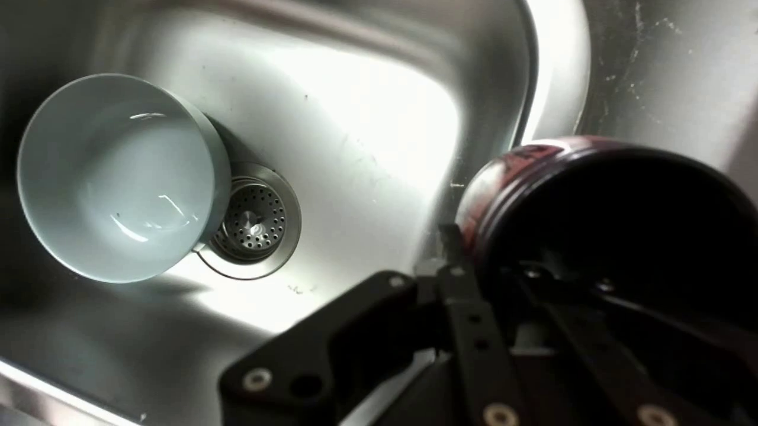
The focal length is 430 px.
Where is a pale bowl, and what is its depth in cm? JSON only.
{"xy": [119, 177], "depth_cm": 43.4}
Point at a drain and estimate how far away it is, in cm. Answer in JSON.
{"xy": [255, 221], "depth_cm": 43.0}
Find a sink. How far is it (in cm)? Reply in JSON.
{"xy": [350, 196], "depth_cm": 41.3}
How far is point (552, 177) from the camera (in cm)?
14.0
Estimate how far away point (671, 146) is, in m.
0.24
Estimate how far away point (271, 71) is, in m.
0.41
